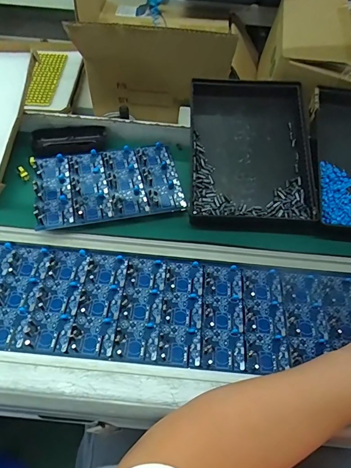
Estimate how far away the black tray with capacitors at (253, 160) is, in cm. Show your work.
Edges: (257, 81), (258, 221)
True size ≈ 21.3 cm
Apparent size = √((258 - 257)² + (221 - 81)²) = 140 px
Focal length ≈ 350 px
Distance = focal length · true size / apparent size = 350 · 21.3 / 140 = 53.2 cm
